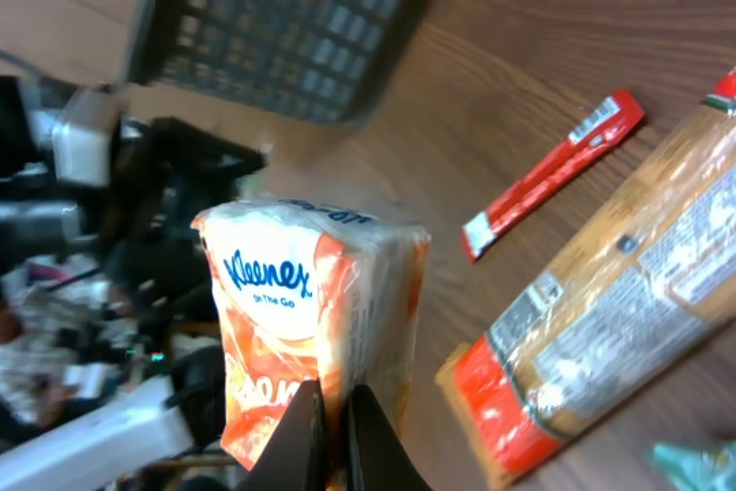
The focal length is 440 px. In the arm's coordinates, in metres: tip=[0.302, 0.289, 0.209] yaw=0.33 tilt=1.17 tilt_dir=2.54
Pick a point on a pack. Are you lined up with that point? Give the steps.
Pack: at (305, 314)
Where the gripper would land, going straight down: (710, 421)
Error right in the image ≈ 0.005 m, after correcting for the viewing angle (in raw pixels, the point is left of the landing spot)
Error up in the image ≈ 0.017 m
Image right, in the arm's axes = (cos(yaw), sin(yaw)) = (cos(0.33), sin(0.33)) = (0.946, 0.324)
Image up, in the arm's axes = (-sin(yaw), cos(yaw)) = (-0.324, 0.946)
Move = error right * image right + error up * image up = 0.005 * (0.946, 0.324) + 0.017 * (-0.324, 0.946) = (-0.001, 0.018) m
Target = tip + move = (0.302, 0.289) + (-0.001, 0.018) = (0.301, 0.307) m
Distance to move = sqrt((-0.001)^2 + 0.018^2) = 0.018 m
Lined up (within 0.02 m)? 0.018 < 0.02, so yes
